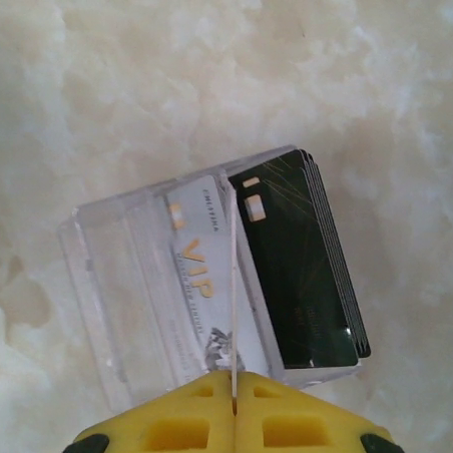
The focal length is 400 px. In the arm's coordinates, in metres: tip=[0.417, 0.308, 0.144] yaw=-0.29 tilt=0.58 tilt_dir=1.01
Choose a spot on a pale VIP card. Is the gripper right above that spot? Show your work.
Pale VIP card: pixel (200, 286)
Spot straight below the gripper: (196, 341)
Offset right in the picture ~ 0.002 m
Offset up in the picture ~ 0.026 m
Picture right, in the arm's axes = (cos(yaw), sin(yaw)) = (cos(-0.29), sin(-0.29)) = (0.958, -0.286)
Picture up, in the arm's axes = (-sin(yaw), cos(yaw)) = (0.286, 0.958)
Move = offset right * picture right + offset up * picture up = 0.002 * (0.958, -0.286) + 0.026 * (0.286, 0.958) = (0.009, 0.024) m
Goal = tip + move = (0.417, 0.308) + (0.009, 0.024) = (0.426, 0.332) m
Length of the move = sqrt(0.009**2 + 0.024**2) = 0.026 m
Lined up (within 0.02 m)? 0.026 >= 0.02, so no
